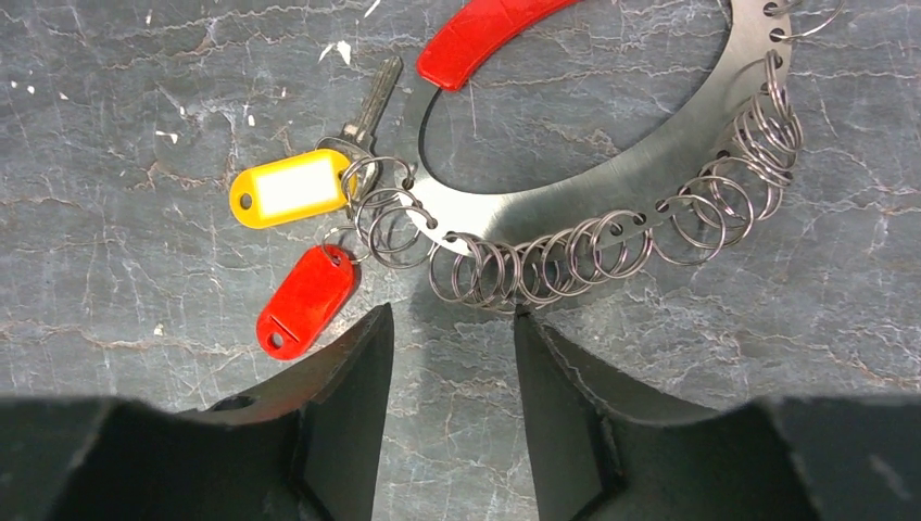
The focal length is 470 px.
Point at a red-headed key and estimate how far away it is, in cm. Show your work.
Pixel: (308, 299)
Opposite edges: (282, 284), (329, 320)
Apparent size = sqrt((329 - 282)**2 + (320 - 284)**2) = 59 px
Physical size ~ 2.2 cm
Distance from the camera = focal length * physical size / apparent size = 470 * 2.2 / 59 = 17.5 cm
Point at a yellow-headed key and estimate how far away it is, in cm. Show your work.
Pixel: (286, 190)
Opposite edges: (284, 160), (299, 218)
Apparent size = sqrt((299 - 284)**2 + (218 - 160)**2) = 60 px
Physical size ~ 2.1 cm
Distance from the camera = focal length * physical size / apparent size = 470 * 2.1 / 60 = 16.4 cm
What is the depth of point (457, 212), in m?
0.16
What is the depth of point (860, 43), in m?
0.14
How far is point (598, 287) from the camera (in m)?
0.16
